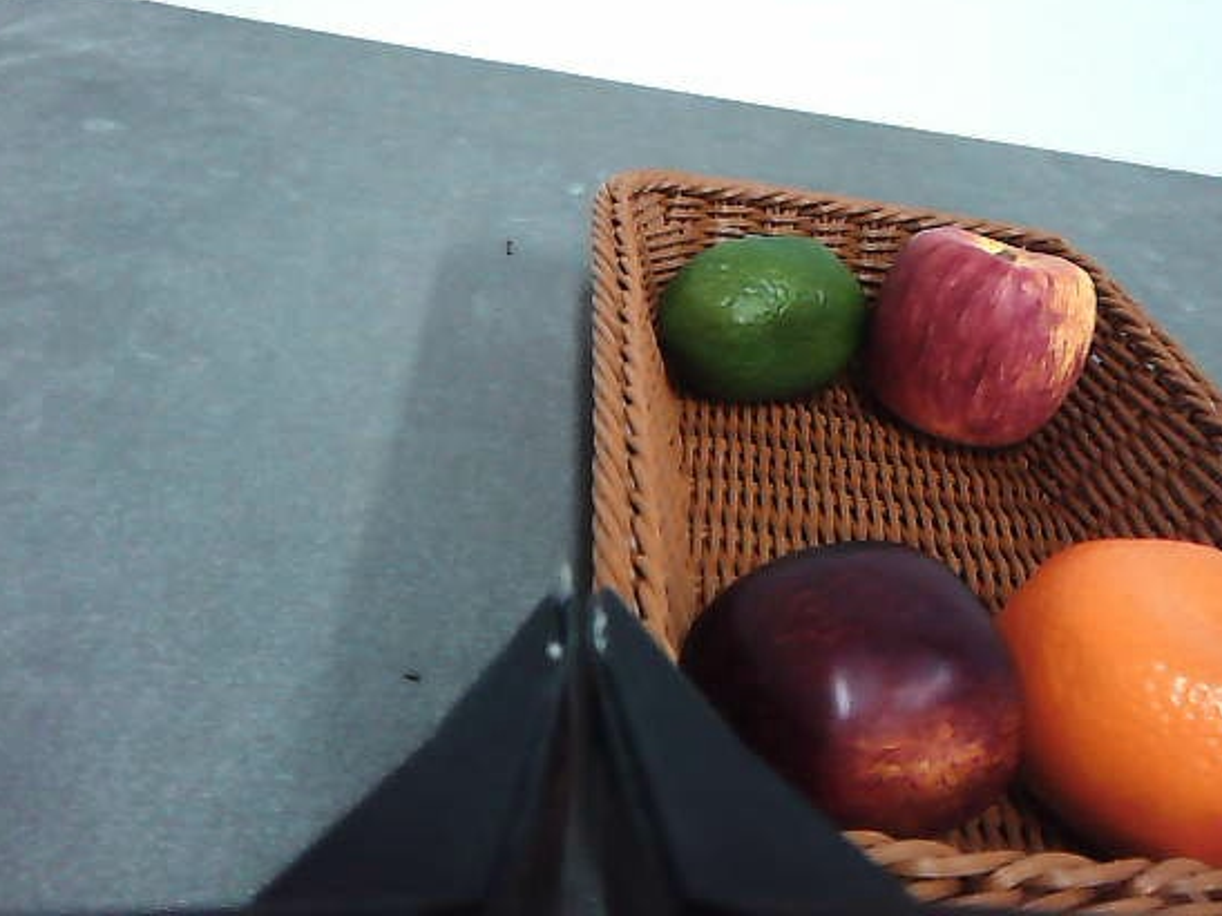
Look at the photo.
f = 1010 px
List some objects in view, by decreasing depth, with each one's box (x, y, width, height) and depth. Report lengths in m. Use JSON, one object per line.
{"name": "red apple", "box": [865, 226, 232, 221], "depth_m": 0.328}
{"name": "red apple", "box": [679, 543, 342, 293], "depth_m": 0.192}

